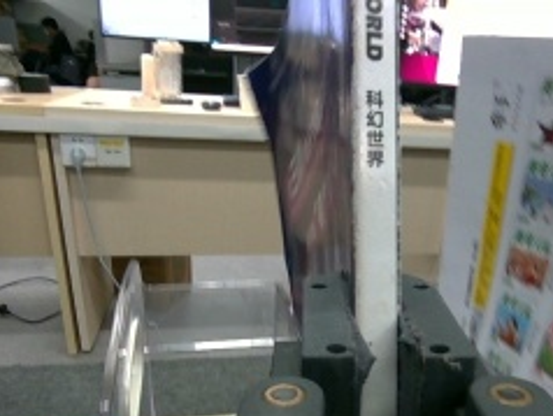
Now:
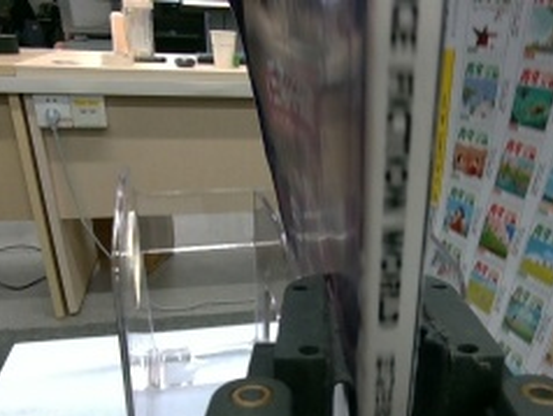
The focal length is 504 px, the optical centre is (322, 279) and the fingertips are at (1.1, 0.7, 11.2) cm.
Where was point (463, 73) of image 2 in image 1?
[523, 170]
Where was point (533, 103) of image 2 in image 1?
out of view
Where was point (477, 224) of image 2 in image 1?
[534, 340]
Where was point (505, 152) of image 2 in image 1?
out of view
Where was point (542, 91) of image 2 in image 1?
out of view
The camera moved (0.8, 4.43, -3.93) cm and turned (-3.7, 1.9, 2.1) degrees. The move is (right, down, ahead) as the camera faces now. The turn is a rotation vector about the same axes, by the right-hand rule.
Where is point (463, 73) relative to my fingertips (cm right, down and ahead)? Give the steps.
In image 1: (523, 170)
Lens distortion: small
With the camera's turn undone = (523, 170) rotated by (3.7, -1.9, -2.1) degrees = (502, 130)
Shift in y = 130 − 73 = 57 px
Pixels from centre = 130 − 279 = -149 px
Depth = (focal length × move down − pixels from centre × move ahead) / shift = (504 × 4.43 − (-149) × (-3.93)) / 57 = (2232.72 − 585.57) / 57 = 1647.15 / 57 = 28.9 cm
Right of the camera = (x − centre x) × depth / focal length = (463 − 322) × 28.9 / 504 = 8.1 cm
Down from the camera = (y − centre y) × depth / focal length = (73 − 279) × 28.9 / 504 = -11.8 cm
From the fingertips = (right, down, depth) − fingertips = (8.1, -11.8, 28.9) − (1.1, 0.7, 11.2) = (7.0, -12.5, 17.7) cm
Between the fingers? no
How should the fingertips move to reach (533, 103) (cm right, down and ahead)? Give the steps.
In image 1: out of view, so can't triangulate
Estimated depth ≈ 25.4 cm
Right of the camera = (x − centre x) × depth / focal length = (533 − 322) × 25.4 / 504 = 10.6 cm
Down from the camera = (y − centre y) × depth / focal length = (103 − 279) × 25.4 / 504 = -8.9 cm
From the fingertips = (right, down, depth) − fingertips = (10.6, -8.9, 25.4) − (1.1, 0.7, 11.2) = (9.5, -9.6, 14.2) cm
Between the fingers? no
